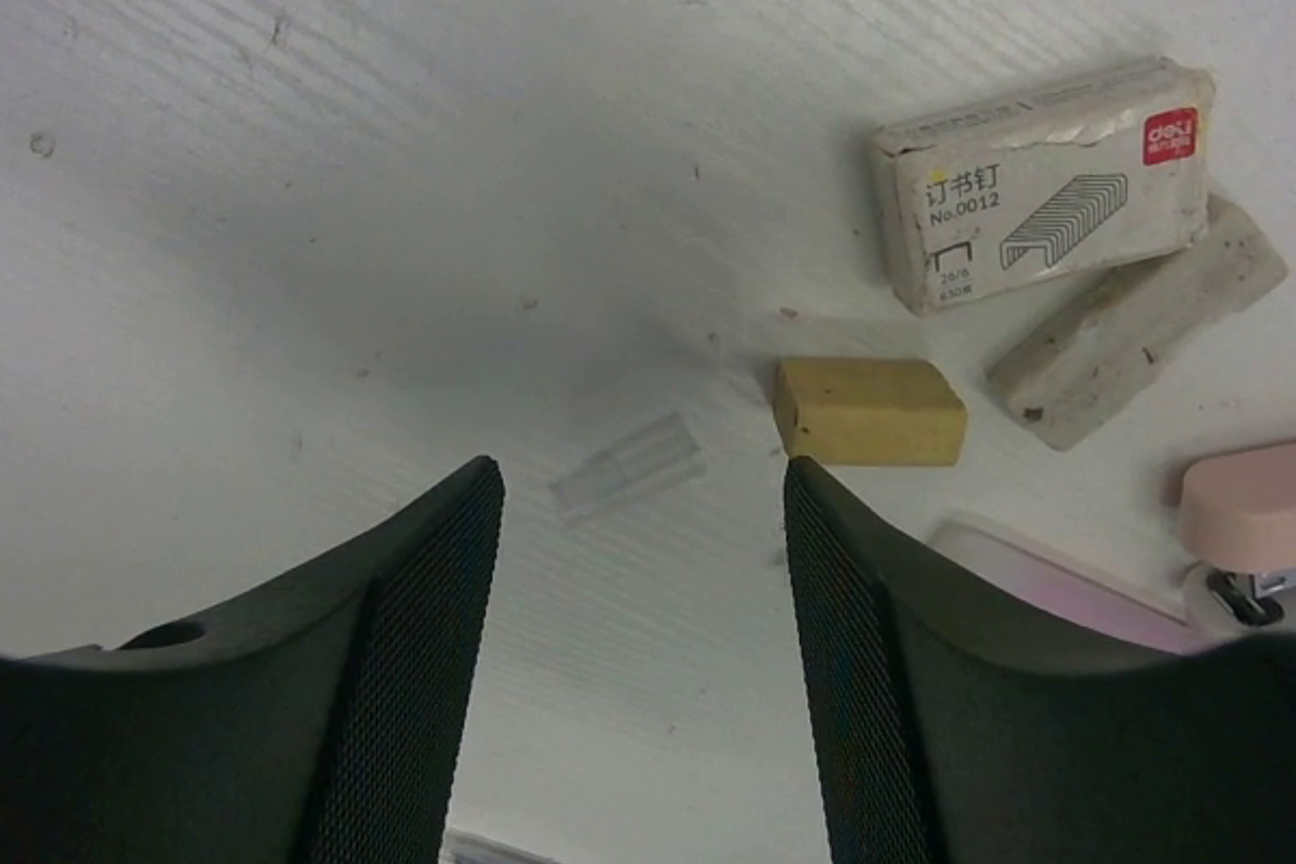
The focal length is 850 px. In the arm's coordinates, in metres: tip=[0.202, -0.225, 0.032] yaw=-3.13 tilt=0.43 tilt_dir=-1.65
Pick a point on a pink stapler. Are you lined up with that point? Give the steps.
Pink stapler: at (1271, 510)
Going straight down, the gripper lands at: (629, 439)
Gap right in the picture ≈ 0.129 m
Gap up in the picture ≈ -0.007 m
Picture right, in the arm's axes = (cos(yaw), sin(yaw)) = (cos(-3.13), sin(-3.13)) = (-1.000, -0.012)
Picture up, in the arm's axes = (-sin(yaw), cos(yaw)) = (0.012, -1.000)
Move = gap right * picture right + gap up * picture up = 0.129 * (-1.000, -0.012) + (-0.007) * (0.012, -1.000) = (-0.129, 0.005) m
Goal = tip + move = (0.202, -0.225) + (-0.129, 0.005) = (0.073, -0.220) m
Distance to move = sqrt((-0.129)^2 + 0.005^2) = 0.129 m
Lined up (within 0.02 m)? 0.129 >= 0.02, so no
